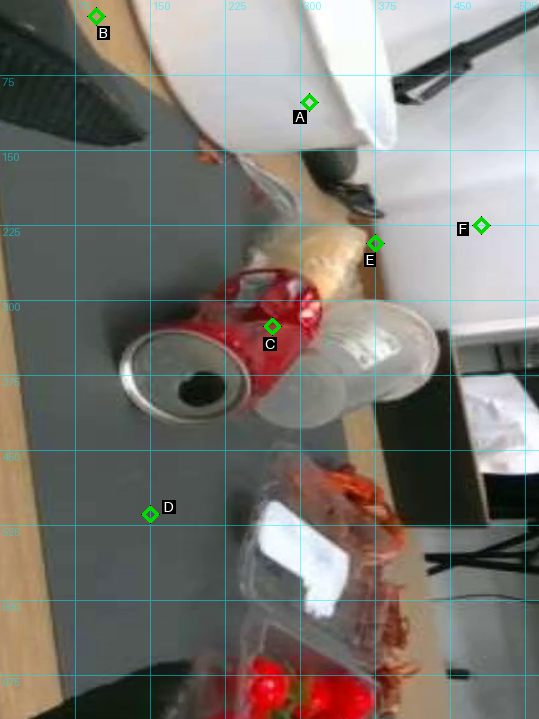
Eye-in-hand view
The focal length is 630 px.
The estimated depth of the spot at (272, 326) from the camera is 345 mm.
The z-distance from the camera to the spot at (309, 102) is 409 mm.
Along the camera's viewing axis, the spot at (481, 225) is 785 mm out.
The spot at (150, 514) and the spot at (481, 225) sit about 578 mm from each other.
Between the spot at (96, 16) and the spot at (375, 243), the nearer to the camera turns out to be the spot at (96, 16).
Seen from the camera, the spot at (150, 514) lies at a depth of 321 mm.
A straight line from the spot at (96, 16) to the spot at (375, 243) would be 475 mm long.
